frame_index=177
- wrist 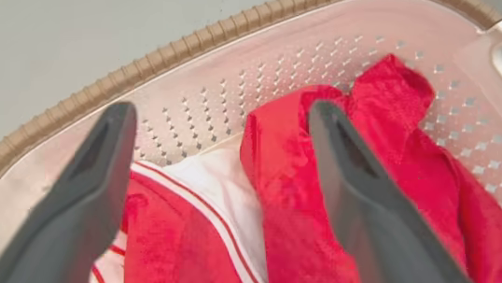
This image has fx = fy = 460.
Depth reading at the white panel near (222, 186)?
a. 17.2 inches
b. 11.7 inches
b
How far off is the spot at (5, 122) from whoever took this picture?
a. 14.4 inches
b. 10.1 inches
a
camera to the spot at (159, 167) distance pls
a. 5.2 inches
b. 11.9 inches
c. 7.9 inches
b
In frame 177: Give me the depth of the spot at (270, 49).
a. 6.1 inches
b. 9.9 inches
b
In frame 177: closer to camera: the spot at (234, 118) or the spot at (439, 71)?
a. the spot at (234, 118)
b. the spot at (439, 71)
b
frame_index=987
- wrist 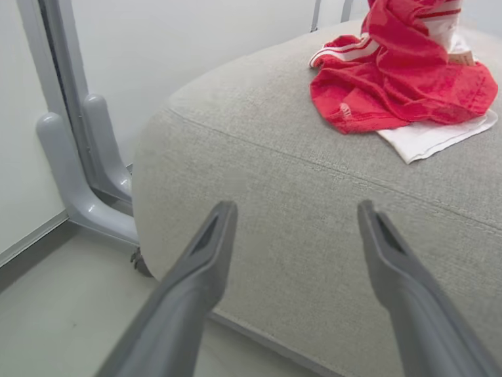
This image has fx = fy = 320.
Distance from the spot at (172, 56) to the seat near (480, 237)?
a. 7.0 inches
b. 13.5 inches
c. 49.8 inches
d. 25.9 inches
d
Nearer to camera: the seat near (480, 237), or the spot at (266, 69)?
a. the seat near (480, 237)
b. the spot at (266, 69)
a
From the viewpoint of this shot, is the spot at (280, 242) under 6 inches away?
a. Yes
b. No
b
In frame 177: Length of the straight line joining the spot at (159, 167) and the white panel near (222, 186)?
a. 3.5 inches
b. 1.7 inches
b
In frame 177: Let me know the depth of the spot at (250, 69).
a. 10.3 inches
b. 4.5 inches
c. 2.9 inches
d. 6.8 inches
a
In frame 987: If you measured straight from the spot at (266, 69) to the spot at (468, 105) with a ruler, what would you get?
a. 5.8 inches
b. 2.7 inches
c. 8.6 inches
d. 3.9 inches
c
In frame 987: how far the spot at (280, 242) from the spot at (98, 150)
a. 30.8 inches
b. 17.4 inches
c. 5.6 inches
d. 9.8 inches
b
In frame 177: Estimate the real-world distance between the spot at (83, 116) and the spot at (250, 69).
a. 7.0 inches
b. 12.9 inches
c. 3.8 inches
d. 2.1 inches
c
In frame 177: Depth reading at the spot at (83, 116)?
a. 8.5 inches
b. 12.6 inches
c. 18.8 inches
a
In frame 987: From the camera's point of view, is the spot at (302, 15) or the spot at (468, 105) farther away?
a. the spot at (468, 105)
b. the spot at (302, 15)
b
